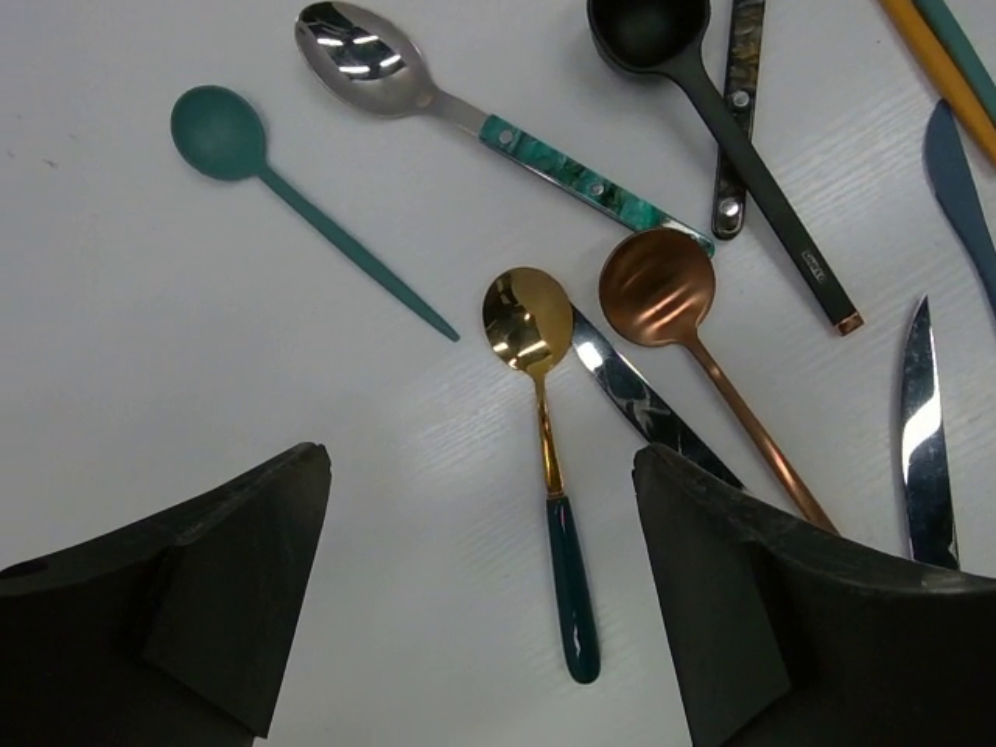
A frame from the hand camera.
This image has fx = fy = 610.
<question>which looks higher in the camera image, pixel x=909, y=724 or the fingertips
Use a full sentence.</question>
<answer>In the camera image, the fingertips appear higher than pixel x=909, y=724.</answer>
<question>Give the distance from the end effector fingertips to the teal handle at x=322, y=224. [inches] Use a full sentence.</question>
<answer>The separation between the fingertips and the teal handle at x=322, y=224 measures 7 inches.</answer>
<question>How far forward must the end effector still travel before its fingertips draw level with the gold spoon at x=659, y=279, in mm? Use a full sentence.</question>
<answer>Counting only the direction the gripper points, the gold spoon at x=659, y=279 is ahead of the jaw tips by 105 millimeters.</answer>
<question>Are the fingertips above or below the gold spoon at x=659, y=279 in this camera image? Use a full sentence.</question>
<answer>The fingertips appear below the gold spoon at x=659, y=279 in the camera image.</answer>
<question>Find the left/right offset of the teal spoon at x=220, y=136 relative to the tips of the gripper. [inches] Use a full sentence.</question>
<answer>Laterally, the teal spoon at x=220, y=136 lies away from the gripper tips by 5 inches left.</answer>
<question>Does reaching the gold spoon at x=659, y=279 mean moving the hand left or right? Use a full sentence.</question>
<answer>The gold spoon at x=659, y=279 is positioned to the gripper's right.</answer>
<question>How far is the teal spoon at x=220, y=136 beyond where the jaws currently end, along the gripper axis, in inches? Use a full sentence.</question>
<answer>The remaining forward travel before the fingers are even with the teal spoon at x=220, y=136 is 8 inches.</answer>
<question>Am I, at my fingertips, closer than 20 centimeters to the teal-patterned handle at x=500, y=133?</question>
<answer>Yep.</answer>
